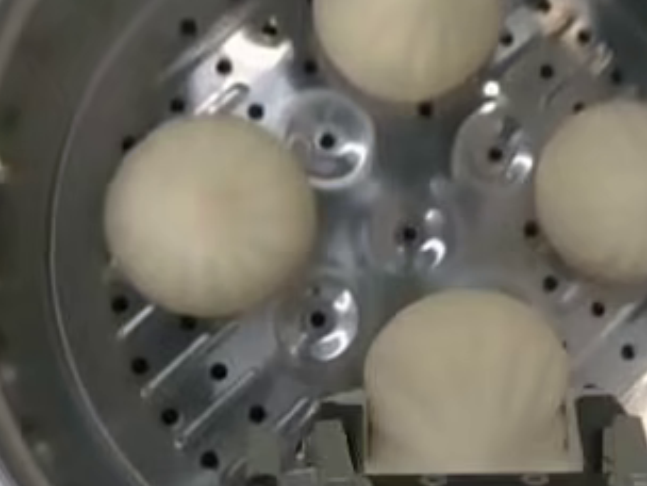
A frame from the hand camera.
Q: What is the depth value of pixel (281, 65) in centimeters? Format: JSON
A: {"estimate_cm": 29.9}
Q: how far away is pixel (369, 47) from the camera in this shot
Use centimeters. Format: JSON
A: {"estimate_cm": 26.3}
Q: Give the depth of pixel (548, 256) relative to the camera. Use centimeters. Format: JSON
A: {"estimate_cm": 28.3}
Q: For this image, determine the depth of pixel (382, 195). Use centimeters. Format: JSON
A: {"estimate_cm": 29.1}
